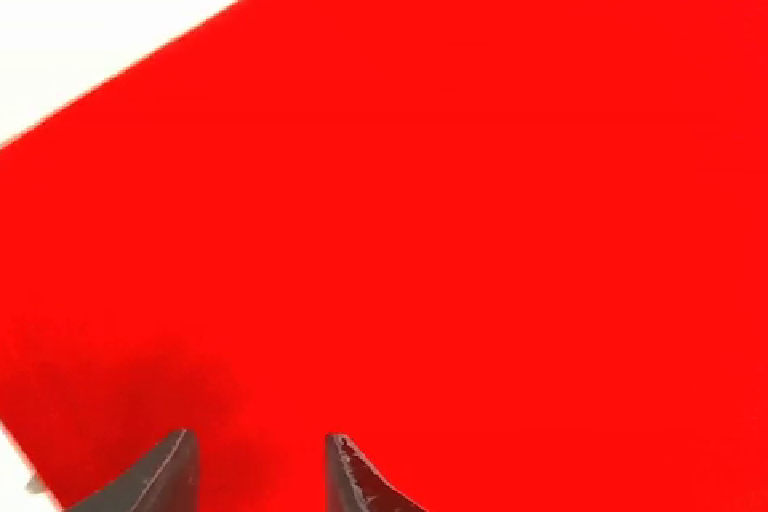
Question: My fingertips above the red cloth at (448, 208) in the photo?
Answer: No.

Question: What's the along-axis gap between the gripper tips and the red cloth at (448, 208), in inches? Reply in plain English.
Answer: The red cloth at (448, 208) lies ahead of the gripper tips, along the gripper axis, by 3.0 in.

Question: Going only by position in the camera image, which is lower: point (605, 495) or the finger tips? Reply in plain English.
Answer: Point (605, 495) is lower in the camera image.

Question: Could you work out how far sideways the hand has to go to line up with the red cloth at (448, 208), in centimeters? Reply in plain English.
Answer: The left/right gap between the gripper fingers and the red cloth at (448, 208) measures 5.7 cm right.

